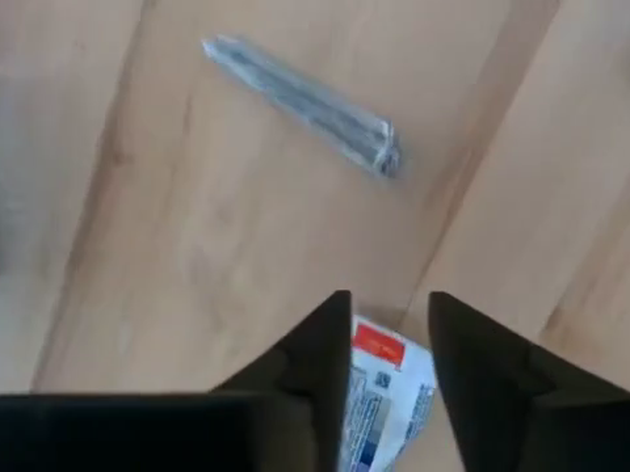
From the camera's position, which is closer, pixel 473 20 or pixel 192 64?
pixel 473 20

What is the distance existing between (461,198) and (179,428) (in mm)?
126

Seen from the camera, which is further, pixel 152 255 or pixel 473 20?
pixel 152 255

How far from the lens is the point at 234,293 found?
0.556ft

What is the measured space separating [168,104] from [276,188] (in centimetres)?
5.1

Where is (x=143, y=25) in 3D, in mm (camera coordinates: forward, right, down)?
(159, -61, -76)

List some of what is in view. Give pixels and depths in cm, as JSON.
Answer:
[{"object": "toothpaste tube", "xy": [379, 392], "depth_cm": 14.3}]

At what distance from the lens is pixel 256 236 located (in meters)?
0.163

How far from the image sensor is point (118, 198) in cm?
17.4

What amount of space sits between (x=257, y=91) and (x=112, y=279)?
0.098 meters

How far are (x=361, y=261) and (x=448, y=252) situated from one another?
1.23 inches

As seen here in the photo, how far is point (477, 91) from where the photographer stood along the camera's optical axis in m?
0.135

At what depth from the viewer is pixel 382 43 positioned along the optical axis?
14.1 cm

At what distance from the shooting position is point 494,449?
0.066 meters

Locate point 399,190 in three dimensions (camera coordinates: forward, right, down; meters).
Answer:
(0.147, 0.030, -0.016)

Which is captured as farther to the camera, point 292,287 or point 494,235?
point 292,287

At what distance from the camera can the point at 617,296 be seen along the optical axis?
0.442 feet

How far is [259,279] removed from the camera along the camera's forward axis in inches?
6.53
